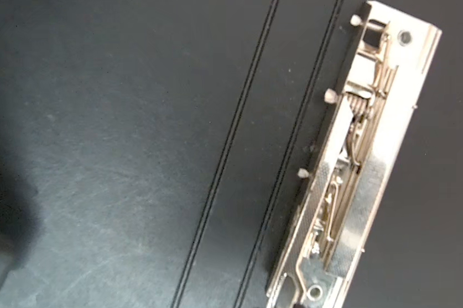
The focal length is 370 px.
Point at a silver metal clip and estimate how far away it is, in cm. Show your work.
Pixel: (376, 97)
Edge pixels: (317, 157), (386, 182)
Span in the image = √((386 - 317)² + (182 - 157)²) = 73 px
True span ≈ 2.5 cm
Distance from the camera = focal length × true span / span in the image = 370 × 2.5 / 73 = 12.7 cm
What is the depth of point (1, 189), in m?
0.116
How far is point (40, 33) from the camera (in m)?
0.113
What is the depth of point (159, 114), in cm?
12.0
